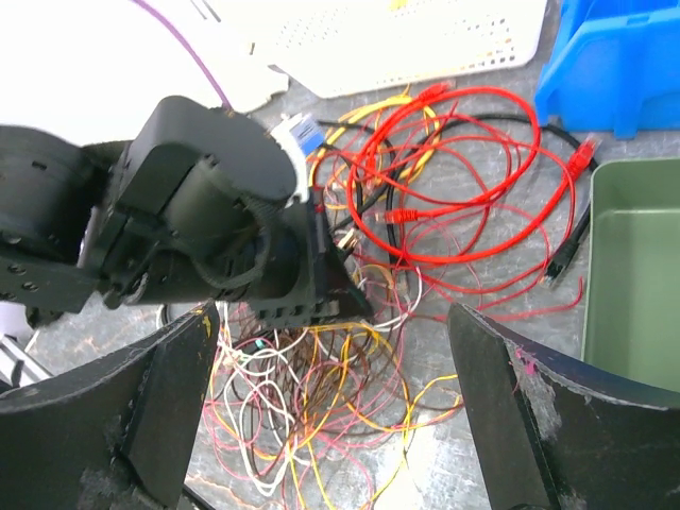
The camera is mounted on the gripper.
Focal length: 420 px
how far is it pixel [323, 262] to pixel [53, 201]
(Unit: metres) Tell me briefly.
The straight-line distance between pixel [323, 262] and pixel [53, 201] is 0.160 m.
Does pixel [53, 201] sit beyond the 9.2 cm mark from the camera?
yes
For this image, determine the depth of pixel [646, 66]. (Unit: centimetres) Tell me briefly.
Pixel [646, 66] sits 28.6 cm from the camera.
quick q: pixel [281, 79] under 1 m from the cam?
yes
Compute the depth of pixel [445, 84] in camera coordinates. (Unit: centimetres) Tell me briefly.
Pixel [445, 84] is at a depth of 46.4 cm.
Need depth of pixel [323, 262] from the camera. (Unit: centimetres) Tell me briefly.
From where the picture was taken, pixel [323, 262] is about 29.0 cm away.
